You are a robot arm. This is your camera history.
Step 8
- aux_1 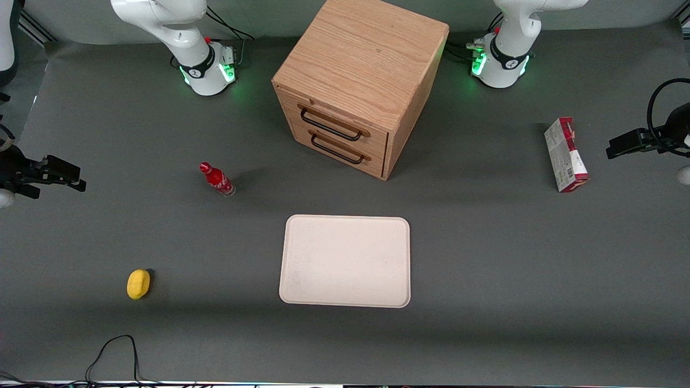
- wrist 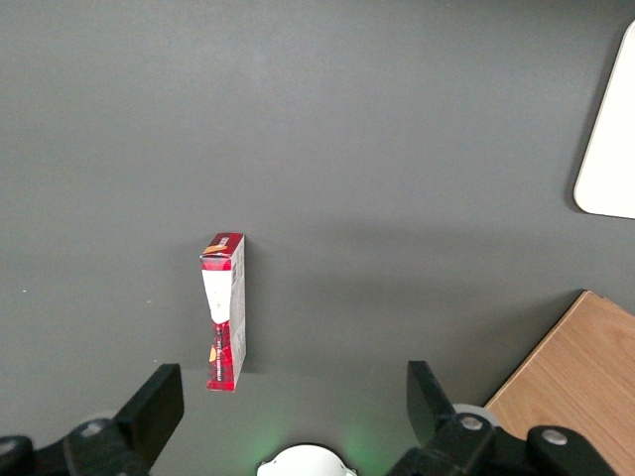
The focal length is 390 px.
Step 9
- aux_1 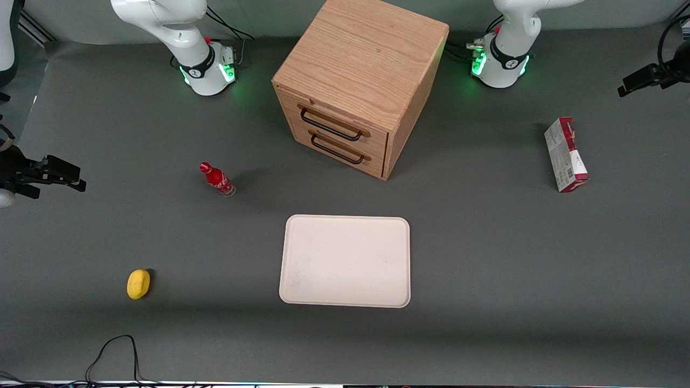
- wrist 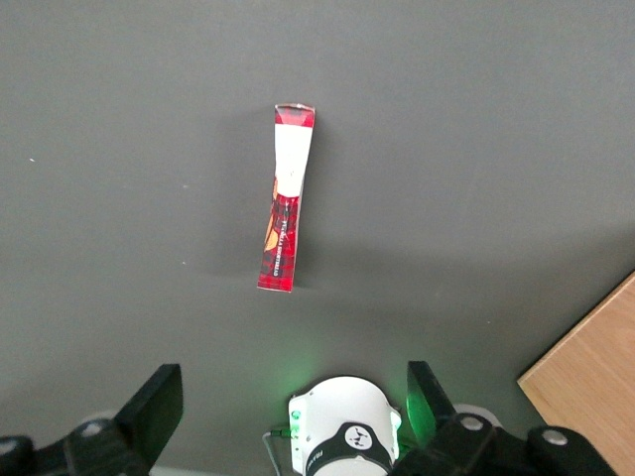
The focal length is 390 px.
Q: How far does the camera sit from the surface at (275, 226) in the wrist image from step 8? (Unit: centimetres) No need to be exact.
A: 58 cm
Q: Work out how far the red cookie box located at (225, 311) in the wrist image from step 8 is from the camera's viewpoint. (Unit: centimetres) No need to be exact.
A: 52 cm
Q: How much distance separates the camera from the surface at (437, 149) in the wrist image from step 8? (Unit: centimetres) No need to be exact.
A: 55 cm
